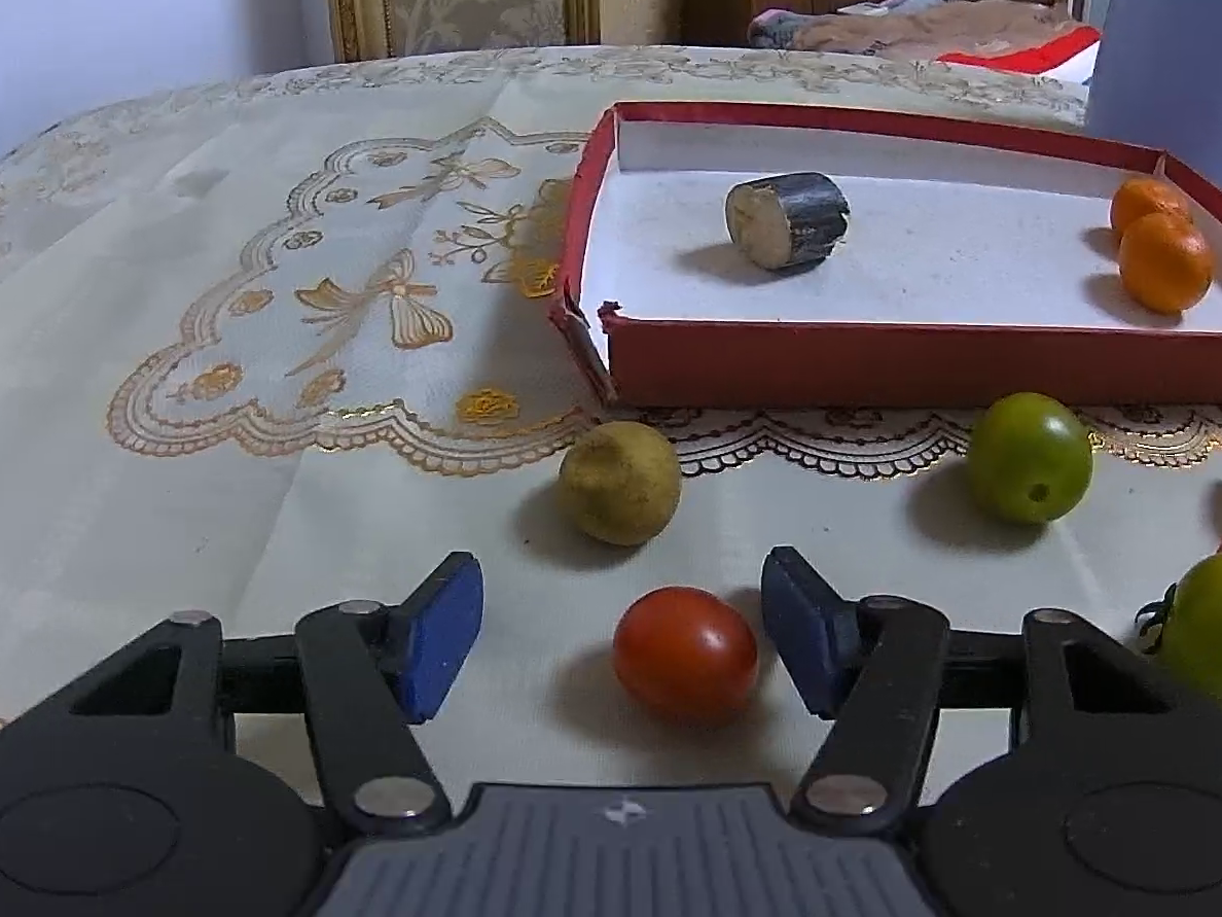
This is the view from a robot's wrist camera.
* **distance camera to the blue kettle @ (1197, 74):** 0.358 meters
* **greater camera distance (the red box @ (969, 283), the small red tomato @ (683, 650)):** the red box
* **estimated width of the small red tomato @ (683, 650):** 0.027 meters
